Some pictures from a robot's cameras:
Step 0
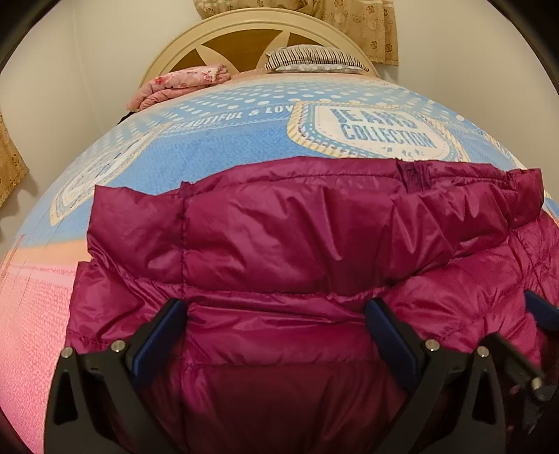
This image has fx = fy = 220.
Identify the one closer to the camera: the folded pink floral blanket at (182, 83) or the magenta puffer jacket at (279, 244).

magenta puffer jacket

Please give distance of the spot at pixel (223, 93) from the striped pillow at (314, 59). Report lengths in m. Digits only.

0.742

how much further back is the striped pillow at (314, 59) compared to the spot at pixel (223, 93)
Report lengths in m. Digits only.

0.293

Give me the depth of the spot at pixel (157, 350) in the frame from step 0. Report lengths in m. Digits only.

0.071

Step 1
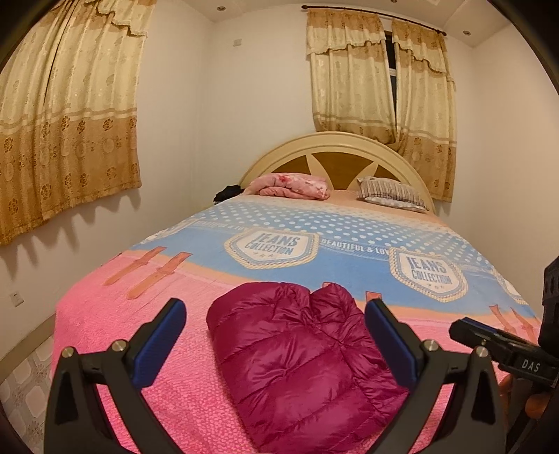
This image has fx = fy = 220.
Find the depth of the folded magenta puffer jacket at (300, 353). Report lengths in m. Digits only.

0.249

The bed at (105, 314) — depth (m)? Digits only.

0.361

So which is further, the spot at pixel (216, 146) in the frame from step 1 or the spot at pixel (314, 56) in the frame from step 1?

spot at pixel (216, 146) in the frame from step 1

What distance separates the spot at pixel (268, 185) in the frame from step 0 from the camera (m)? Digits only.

0.109

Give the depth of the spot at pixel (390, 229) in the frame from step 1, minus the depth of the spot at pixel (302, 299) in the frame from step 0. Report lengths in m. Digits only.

0.872

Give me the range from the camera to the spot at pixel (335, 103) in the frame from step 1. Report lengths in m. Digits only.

1.638

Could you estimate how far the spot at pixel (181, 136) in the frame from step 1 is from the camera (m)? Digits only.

1.790

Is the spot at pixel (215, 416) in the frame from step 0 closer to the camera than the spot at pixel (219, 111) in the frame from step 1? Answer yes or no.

yes

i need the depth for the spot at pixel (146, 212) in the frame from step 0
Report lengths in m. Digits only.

0.112

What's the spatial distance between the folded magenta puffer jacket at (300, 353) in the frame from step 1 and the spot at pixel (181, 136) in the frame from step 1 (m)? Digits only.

2.132

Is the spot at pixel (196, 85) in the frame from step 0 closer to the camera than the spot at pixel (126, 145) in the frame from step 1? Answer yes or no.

yes

